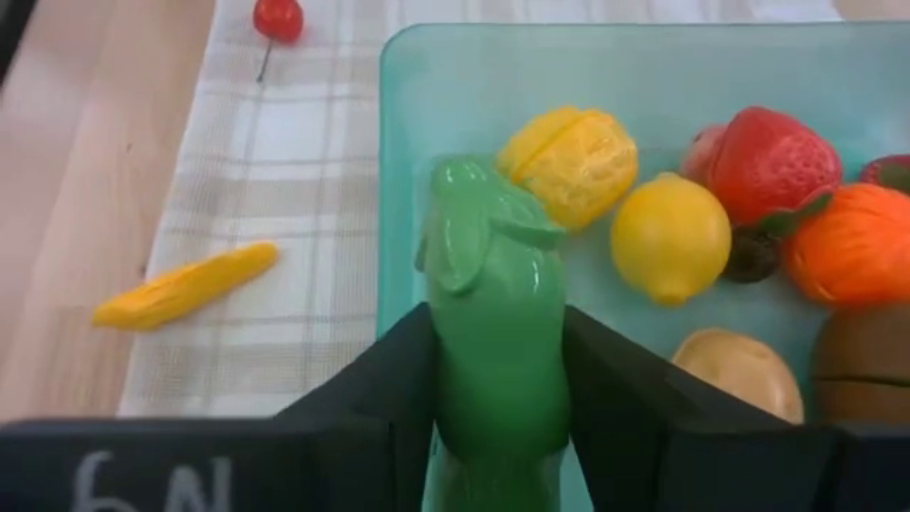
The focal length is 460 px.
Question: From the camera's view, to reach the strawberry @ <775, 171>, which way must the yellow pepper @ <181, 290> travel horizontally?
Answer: right

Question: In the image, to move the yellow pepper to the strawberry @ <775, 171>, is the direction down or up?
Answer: up

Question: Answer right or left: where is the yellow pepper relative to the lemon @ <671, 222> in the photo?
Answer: left

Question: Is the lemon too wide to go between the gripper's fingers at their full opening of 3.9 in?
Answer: Nope

